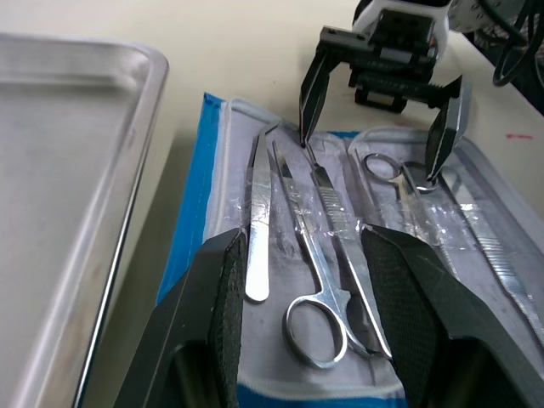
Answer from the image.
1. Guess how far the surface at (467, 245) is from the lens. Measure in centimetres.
That's 15.3 centimetres.
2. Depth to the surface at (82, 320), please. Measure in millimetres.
The surface at (82, 320) sits about 104 millimetres away.
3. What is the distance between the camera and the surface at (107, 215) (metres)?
0.130 metres or so.
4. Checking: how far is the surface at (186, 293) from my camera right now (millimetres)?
Around 66 millimetres.
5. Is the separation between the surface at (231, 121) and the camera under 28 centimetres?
Yes.
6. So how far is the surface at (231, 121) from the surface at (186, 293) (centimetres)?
My estimate is 14.6 centimetres.
